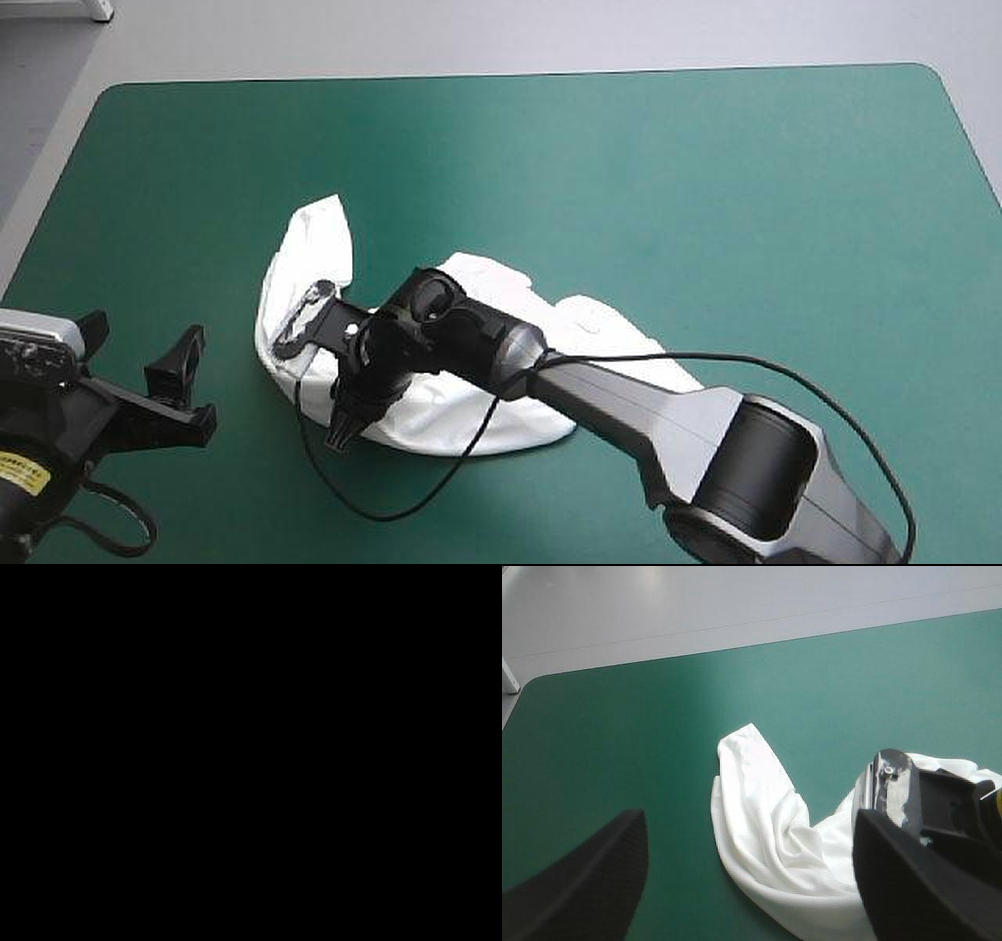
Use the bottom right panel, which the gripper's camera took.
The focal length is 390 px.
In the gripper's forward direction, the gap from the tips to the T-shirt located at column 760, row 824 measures 25.3 cm.
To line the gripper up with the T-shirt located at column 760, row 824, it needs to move 1.3 cm to the right.
